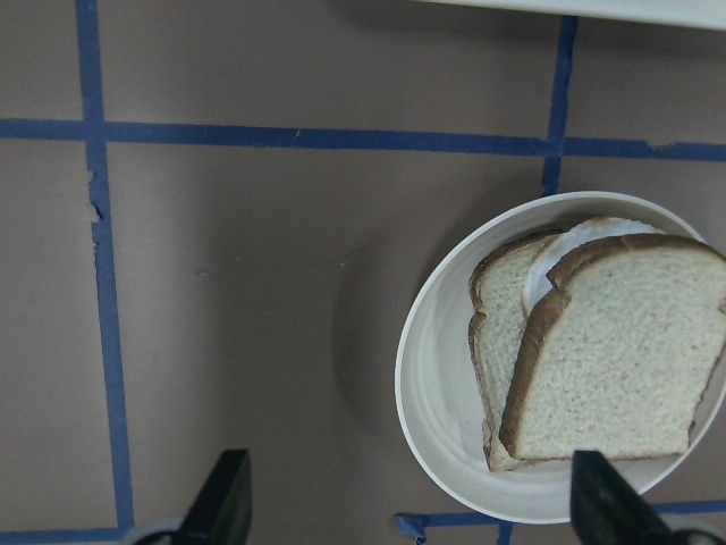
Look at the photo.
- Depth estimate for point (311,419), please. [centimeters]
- 31.6 centimeters.
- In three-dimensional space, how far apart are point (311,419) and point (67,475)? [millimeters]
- 147 millimeters.
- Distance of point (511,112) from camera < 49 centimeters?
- Yes.
